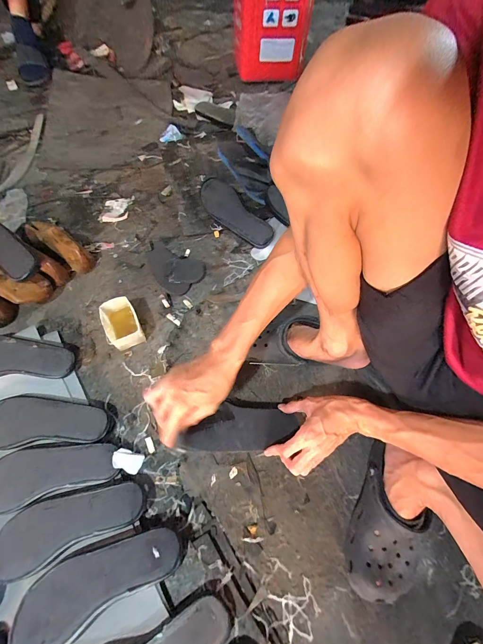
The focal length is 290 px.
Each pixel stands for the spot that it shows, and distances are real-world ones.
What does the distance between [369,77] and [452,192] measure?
0.11m

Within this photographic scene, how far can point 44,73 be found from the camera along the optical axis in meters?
1.07

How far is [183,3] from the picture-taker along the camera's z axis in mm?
1230

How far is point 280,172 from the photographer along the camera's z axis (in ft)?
0.79

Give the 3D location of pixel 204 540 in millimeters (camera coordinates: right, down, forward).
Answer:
(-58, 342, 452)

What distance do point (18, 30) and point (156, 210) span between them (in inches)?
57.95

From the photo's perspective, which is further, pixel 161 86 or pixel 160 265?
pixel 161 86

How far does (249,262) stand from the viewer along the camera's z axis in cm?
74.8

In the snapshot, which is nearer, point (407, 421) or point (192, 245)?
point (407, 421)

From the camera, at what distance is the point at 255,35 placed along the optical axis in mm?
926

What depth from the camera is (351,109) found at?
0.17 metres

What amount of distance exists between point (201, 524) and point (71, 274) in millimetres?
617

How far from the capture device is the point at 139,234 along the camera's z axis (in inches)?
30.69

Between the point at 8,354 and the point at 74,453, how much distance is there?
0.25 metres

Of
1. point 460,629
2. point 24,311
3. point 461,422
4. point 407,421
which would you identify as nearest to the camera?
point 461,422

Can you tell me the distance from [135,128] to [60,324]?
75.4 cm

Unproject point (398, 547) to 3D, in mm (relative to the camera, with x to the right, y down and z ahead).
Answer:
(240, 345, 441)

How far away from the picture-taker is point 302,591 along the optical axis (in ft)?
1.43

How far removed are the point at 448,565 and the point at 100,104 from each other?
154.3 cm

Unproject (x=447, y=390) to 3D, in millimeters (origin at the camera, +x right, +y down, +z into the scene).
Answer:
(272, 90, 380)

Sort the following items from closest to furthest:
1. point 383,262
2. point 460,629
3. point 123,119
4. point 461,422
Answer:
1. point 383,262
2. point 461,422
3. point 460,629
4. point 123,119

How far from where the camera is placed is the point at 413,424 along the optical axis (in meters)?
0.38

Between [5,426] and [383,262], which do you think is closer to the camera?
[383,262]
